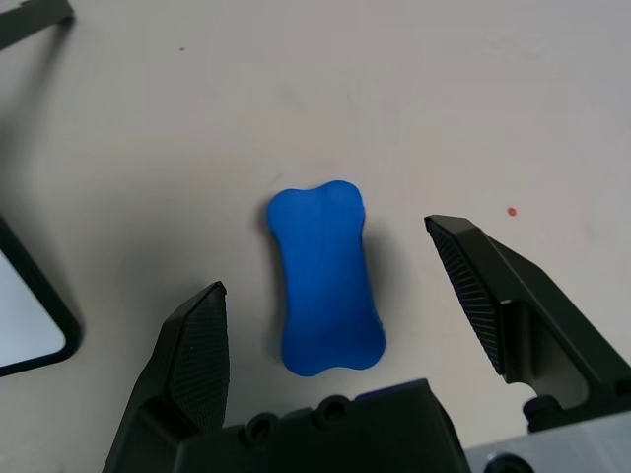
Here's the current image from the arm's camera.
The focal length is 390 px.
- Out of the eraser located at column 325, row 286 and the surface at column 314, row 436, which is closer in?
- the surface at column 314, row 436
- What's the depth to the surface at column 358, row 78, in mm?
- ~162 mm
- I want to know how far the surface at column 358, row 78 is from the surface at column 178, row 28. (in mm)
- ~77 mm
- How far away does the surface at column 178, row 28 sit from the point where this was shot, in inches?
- ~6.3 in
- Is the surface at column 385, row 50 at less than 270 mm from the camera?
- yes
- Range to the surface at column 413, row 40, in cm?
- ~16.4 cm
